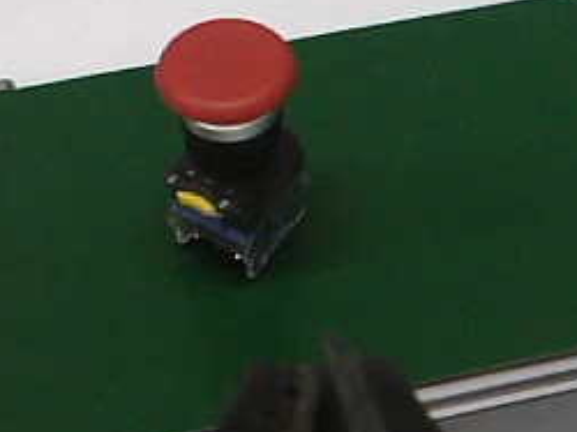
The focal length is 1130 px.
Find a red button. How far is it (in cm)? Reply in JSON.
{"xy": [227, 70], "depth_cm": 30.1}
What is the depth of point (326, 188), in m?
0.376
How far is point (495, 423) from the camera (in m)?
0.353
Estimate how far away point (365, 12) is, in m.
0.534
